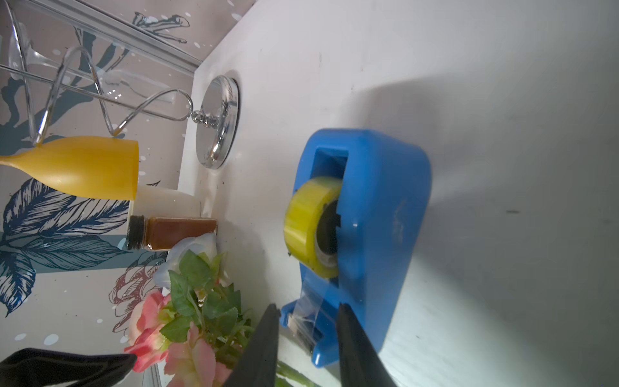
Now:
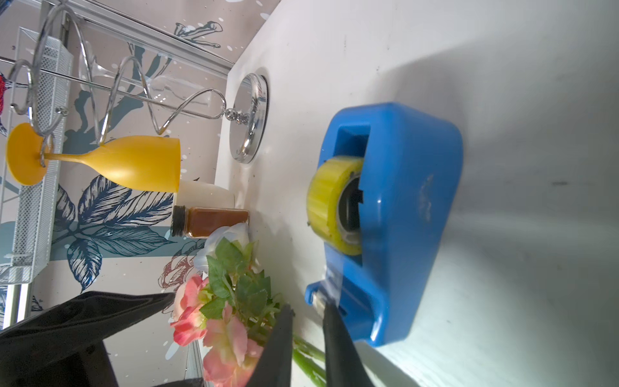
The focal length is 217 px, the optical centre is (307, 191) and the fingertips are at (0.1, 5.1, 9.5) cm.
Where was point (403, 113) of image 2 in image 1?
[379, 141]
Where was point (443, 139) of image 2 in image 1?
[414, 165]
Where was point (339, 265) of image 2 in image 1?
[316, 287]
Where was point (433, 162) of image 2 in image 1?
[406, 187]
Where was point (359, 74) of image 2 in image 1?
[334, 91]
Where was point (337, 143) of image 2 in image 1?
[314, 164]
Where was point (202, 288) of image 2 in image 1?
[163, 306]
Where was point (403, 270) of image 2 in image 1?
[377, 290]
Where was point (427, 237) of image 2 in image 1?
[399, 257]
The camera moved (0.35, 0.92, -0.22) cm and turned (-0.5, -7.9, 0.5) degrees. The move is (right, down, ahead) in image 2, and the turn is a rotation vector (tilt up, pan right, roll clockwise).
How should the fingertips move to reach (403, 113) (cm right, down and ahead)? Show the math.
Same point in image 1: (379, 141)
Lens distortion: small
Without the rotation = (379, 141) rotated by (0.5, 7.9, -0.5) degrees = (414, 135)
Disparity in y = 135 - 113 = 22 px
Pixels from centre = 135 - 191 = -56 px
Depth = (focal length * move down - pixels from centre * move ahead) / disparity = (217 * 0.92 - (-56) * (-0.22)) / 22 = (199.64 - 12.32) / 22 = 187.32 / 22 = 8.5 cm
Right of the camera ≈ 3.8 cm
Down from the camera ≈ -2.8 cm
From the fingertips = (right, down, depth) - fingertips = (3.8, -2.8, 8.5) - (0.1, 5.1, 9.5) = (3.7, -7.9, -1.0) cm
Would closing now pinch that exact spot? no
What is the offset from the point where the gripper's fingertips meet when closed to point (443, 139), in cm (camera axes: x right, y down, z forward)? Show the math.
Same point in image 1: (414, 165)
Lens distortion: small, but non-square pixels can throw off triangulation
Depth ≈ 10.0 cm
Right of the camera ≈ 6.3 cm
Down from the camera ≈ -2.2 cm
From the fingertips = (right, down, depth) - fingertips = (6.3, -2.2, 10.0) - (0.1, 5.1, 9.5) = (6.2, -7.3, 0.5) cm
Would closing now pinch that exact spot? no
